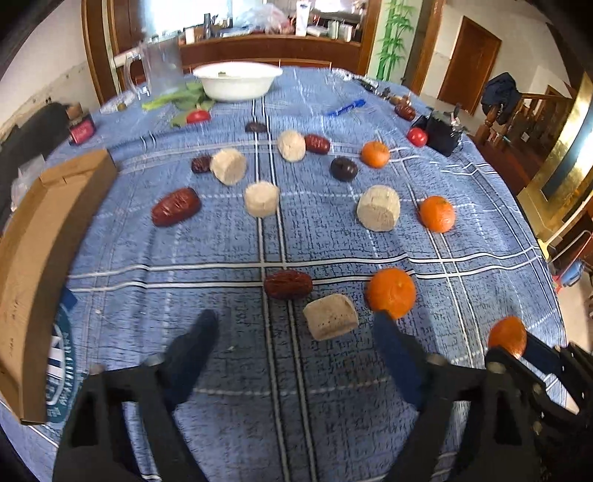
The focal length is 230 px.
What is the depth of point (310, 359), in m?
0.13
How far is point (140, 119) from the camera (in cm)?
29.3
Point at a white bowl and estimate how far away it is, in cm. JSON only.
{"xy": [237, 79], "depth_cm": 26.1}
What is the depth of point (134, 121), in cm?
29.1
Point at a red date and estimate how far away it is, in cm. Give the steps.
Position in the image: (288, 284)
Edge pixels: (263, 285), (312, 285)
Size in pixels = 312 − 263 = 49 px
Physical size ≈ 3.1 cm
Depth = focal length × physical size / size in pixels = 230 × 3.1 / 49 = 14.6 cm
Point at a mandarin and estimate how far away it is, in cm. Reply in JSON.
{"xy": [390, 292], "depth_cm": 12.9}
